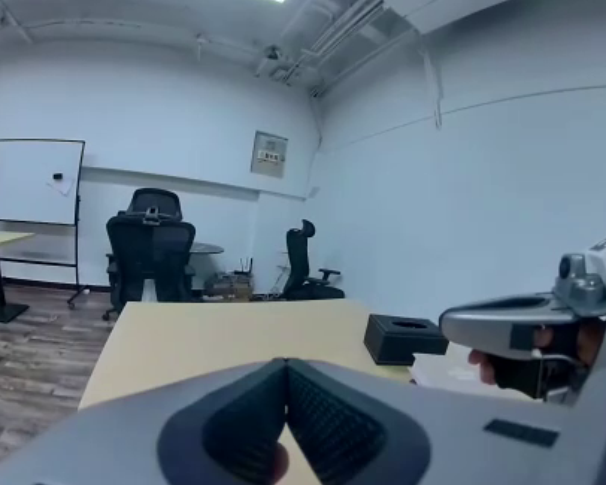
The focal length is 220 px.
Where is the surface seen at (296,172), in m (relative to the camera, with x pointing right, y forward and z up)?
(-0.082, 2.953, 0.948)

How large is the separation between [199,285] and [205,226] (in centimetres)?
75.6

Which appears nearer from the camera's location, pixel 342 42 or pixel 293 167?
pixel 342 42

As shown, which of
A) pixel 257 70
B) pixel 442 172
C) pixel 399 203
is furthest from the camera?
pixel 257 70

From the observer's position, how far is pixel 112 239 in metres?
1.00

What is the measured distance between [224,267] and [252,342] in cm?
234.9

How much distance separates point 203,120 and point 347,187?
1833mm

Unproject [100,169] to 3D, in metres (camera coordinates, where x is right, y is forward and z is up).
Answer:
(-2.210, 1.857, 0.837)

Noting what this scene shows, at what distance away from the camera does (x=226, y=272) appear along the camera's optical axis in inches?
107.09

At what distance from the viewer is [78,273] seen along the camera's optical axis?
1842 mm

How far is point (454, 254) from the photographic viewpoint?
144.4 centimetres

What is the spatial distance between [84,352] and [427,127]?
3.16m

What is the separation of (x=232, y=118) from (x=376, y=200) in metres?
1.93

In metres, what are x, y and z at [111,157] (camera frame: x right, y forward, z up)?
(-2.039, 1.842, 0.944)

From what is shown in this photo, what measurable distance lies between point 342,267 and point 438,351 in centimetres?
191.2

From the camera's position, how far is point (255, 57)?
89.85 inches

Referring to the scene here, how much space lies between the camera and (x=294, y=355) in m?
0.52

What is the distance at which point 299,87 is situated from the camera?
2.80m

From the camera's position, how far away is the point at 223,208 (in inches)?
103.86

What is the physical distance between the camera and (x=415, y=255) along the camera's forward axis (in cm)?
171.5

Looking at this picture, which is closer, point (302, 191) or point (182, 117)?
point (182, 117)

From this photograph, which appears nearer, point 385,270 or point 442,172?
point 442,172

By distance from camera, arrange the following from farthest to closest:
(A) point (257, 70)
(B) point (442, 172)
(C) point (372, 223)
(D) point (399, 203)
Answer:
(A) point (257, 70) > (C) point (372, 223) > (D) point (399, 203) > (B) point (442, 172)
